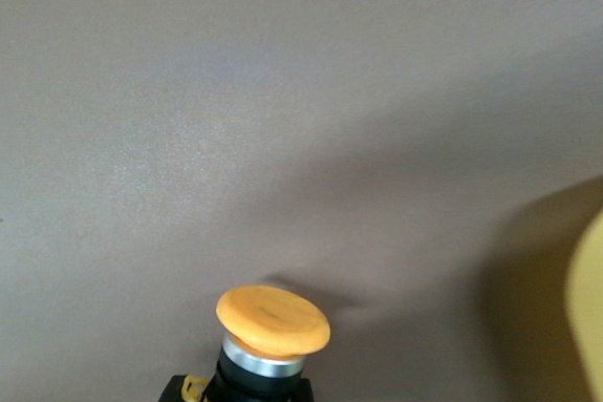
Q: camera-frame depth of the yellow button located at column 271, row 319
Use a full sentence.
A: Seen from the camera, the yellow button located at column 271, row 319 lies at a depth of 0.128 m.
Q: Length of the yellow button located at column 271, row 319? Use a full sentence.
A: The actual length of the yellow button located at column 271, row 319 is close to 0.037 m.
